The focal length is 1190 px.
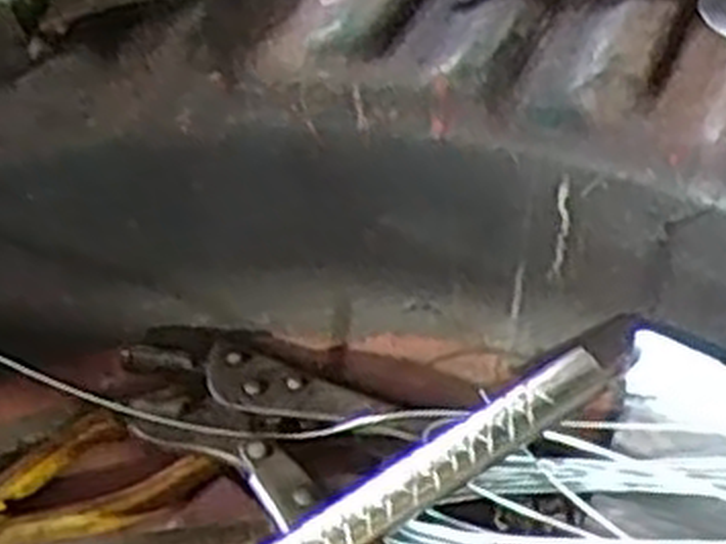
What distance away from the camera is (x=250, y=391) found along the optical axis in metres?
0.51

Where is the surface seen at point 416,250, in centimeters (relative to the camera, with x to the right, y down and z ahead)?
(2.3, -0.9, 52.0)

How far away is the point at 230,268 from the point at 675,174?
0.20 metres

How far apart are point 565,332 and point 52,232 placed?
0.725 feet

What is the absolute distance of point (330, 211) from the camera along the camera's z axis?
1.674ft

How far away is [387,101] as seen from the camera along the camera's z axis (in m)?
0.48

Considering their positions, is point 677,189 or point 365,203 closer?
point 677,189

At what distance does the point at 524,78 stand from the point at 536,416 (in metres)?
0.14

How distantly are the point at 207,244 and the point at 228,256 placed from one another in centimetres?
1.2

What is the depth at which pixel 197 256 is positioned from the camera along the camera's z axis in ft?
1.70

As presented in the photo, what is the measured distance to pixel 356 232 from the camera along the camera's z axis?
517 millimetres

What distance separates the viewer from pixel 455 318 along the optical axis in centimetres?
53.3

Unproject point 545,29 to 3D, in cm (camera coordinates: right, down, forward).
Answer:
(7.6, -10.1, 49.5)

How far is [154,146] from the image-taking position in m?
0.48

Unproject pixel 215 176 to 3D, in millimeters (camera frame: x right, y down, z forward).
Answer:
(-61, -39, 495)

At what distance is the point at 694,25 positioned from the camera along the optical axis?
49.4 cm

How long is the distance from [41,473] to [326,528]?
0.13 m

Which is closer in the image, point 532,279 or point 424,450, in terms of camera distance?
point 424,450

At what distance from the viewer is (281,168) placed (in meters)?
0.49

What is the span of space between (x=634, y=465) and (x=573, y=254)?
90 millimetres
